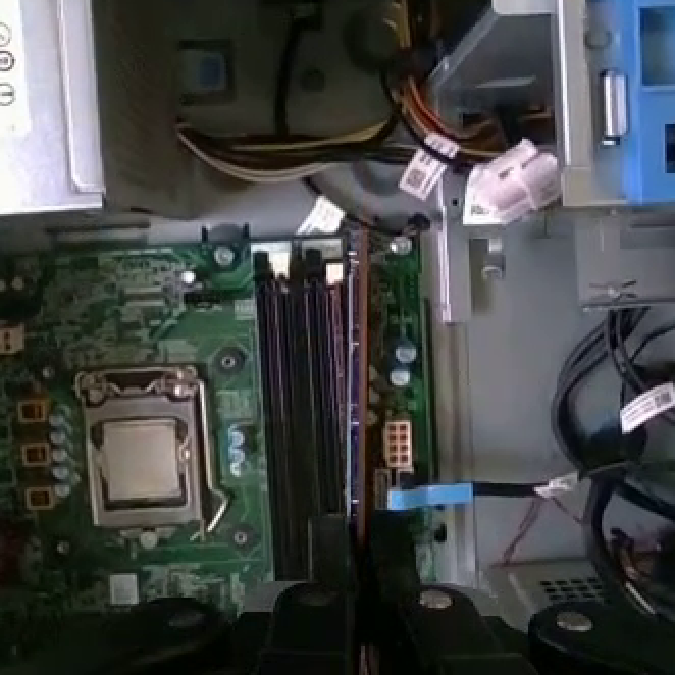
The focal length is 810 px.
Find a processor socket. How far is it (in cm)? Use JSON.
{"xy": [145, 410], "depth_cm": 33.2}
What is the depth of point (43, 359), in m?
0.335
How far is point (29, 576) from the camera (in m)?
0.342
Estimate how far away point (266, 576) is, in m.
0.341
